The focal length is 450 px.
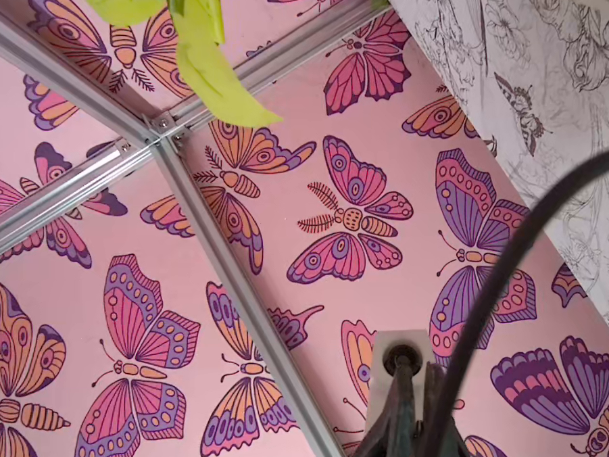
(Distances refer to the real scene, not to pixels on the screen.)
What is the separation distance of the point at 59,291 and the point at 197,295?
0.210m

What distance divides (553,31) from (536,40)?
0.027 metres

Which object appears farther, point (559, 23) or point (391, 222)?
point (391, 222)

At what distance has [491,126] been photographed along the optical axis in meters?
0.524

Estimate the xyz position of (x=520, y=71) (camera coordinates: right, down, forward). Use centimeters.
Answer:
(20.1, -13.6, 39.4)

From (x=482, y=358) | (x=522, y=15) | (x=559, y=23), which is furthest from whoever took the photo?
(x=482, y=358)

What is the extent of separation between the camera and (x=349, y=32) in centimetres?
73.8

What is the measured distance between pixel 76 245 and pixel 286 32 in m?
0.439

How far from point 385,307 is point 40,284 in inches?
20.47

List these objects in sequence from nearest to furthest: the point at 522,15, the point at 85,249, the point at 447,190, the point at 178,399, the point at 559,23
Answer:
the point at 559,23, the point at 522,15, the point at 447,190, the point at 178,399, the point at 85,249

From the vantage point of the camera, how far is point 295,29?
2.391ft

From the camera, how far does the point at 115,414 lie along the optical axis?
0.725 m

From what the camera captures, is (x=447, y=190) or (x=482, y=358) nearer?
(x=482, y=358)

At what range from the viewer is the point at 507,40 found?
15.43 inches

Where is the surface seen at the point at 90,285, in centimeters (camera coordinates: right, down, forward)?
(-30.6, 8.2, 76.6)

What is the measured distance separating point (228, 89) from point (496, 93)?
1.282 ft

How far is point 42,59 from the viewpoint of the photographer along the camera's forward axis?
0.546 metres

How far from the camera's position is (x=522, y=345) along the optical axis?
1.962 feet

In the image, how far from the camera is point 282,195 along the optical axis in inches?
28.48

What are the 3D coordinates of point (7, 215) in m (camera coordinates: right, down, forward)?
(-0.416, -0.014, 0.775)

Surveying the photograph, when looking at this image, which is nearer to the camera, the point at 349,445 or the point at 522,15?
the point at 522,15

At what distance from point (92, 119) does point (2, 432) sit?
17.45 inches

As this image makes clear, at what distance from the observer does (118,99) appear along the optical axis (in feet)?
2.243
